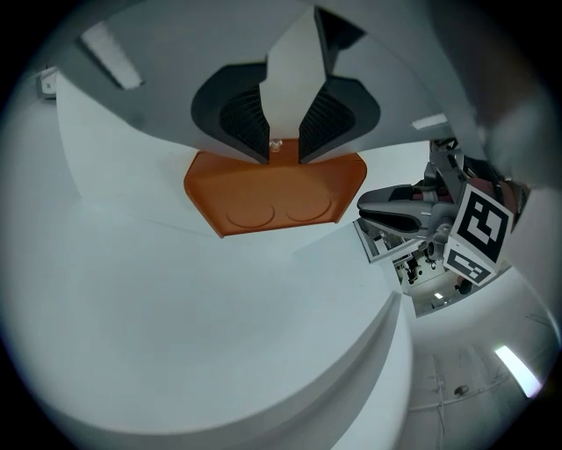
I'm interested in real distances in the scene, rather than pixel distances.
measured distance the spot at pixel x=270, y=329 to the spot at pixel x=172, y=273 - 34 centimeters
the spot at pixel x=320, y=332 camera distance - 49 centimeters
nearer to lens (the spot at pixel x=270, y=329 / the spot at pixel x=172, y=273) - the spot at pixel x=172, y=273
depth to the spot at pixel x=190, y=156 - 18 centimeters
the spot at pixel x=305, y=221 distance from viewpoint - 25 centimeters
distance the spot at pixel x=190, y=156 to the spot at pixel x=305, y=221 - 23 centimeters
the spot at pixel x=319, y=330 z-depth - 49 centimeters
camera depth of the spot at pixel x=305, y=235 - 51 centimeters
